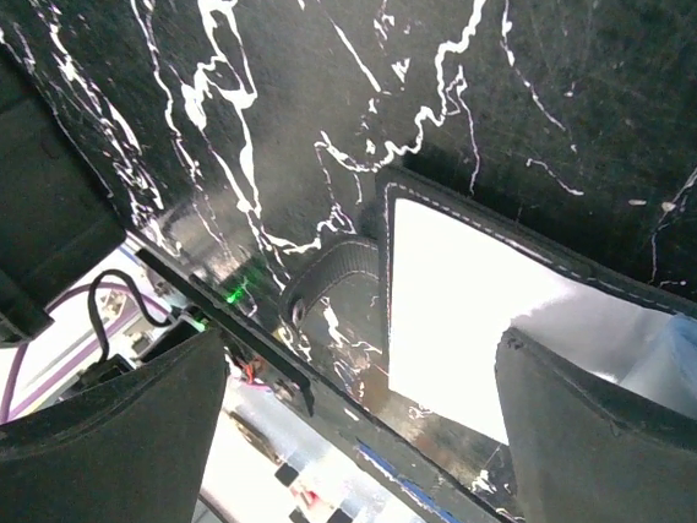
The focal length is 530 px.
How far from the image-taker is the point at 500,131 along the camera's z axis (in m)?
0.110

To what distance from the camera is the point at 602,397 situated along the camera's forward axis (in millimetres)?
91

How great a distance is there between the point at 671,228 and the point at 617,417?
1.53 inches

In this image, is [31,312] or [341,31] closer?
[341,31]

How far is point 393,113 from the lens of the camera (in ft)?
0.421

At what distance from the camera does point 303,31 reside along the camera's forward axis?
0.131 m

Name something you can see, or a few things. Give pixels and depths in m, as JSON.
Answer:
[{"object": "card holder", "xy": [459, 300], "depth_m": 0.145}]

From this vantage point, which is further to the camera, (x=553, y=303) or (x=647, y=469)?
(x=553, y=303)

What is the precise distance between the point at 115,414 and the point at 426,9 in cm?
9.2

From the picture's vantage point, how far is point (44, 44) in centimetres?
26.8

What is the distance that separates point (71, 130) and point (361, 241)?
25.8 cm

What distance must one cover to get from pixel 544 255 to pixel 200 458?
9.2cm

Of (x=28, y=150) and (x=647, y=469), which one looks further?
(x=28, y=150)

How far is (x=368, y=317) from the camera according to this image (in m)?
0.223

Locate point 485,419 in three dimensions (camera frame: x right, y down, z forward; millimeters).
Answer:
(49, 56, 186)

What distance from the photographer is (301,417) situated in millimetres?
479

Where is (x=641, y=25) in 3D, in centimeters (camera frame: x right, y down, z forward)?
(4.4, -3.5, 7.8)

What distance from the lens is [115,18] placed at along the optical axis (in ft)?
0.641
